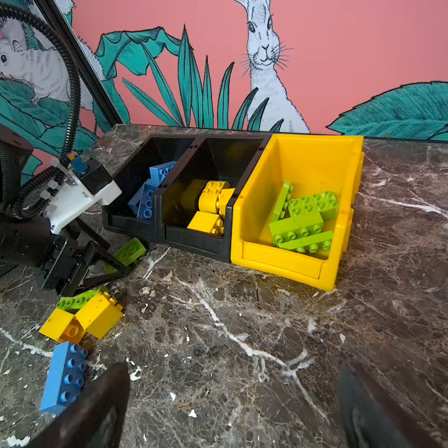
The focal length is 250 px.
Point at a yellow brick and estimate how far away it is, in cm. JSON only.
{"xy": [98, 316], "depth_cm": 31.0}
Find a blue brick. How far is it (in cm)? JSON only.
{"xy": [63, 383], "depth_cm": 27.1}
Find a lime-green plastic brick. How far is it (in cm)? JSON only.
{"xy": [299, 226], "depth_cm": 30.6}
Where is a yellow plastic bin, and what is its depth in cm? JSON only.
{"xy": [320, 162], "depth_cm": 35.0}
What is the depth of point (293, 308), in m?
0.28
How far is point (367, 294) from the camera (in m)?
0.27
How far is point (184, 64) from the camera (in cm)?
55.1
